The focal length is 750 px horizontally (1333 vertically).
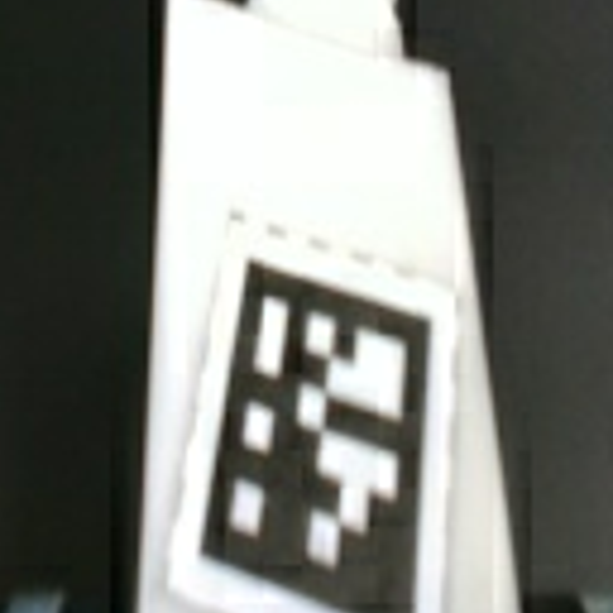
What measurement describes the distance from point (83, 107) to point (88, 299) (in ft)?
0.077

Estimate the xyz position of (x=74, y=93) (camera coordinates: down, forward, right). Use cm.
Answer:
(-2.1, 13.3, -4.2)

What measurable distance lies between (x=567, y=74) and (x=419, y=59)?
2.8 cm

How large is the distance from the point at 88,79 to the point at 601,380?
9.1 cm

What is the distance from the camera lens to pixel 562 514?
0.114 meters

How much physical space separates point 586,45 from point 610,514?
0.055m

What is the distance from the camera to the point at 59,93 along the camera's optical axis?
13.3cm

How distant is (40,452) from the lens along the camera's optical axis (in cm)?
11.0

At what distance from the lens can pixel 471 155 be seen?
5.29 inches

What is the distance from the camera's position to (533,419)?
0.388 feet

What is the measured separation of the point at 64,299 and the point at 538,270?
0.254ft

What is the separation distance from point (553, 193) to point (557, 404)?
2.4cm

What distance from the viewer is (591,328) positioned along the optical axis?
124mm

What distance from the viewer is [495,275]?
0.126m

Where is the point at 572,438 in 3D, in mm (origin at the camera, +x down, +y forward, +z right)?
(11, 118, 40)

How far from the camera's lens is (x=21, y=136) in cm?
12.9

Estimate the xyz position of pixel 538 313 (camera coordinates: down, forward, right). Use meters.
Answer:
(0.001, 0.125, 0.037)

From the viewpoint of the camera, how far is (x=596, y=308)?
12.6cm
